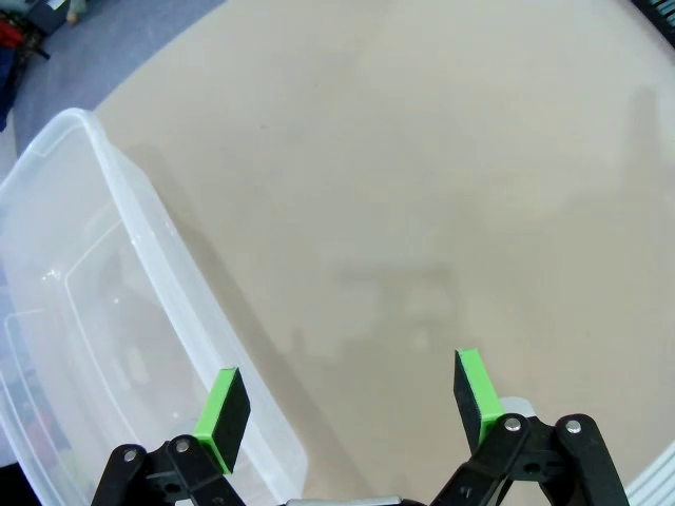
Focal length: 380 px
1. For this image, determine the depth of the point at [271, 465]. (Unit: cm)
17.0
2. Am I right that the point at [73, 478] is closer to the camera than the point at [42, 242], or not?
yep
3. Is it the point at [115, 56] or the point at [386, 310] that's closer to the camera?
point at [386, 310]
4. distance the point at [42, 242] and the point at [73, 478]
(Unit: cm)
22.6
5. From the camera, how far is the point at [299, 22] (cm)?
31.0
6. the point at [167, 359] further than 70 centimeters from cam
nope
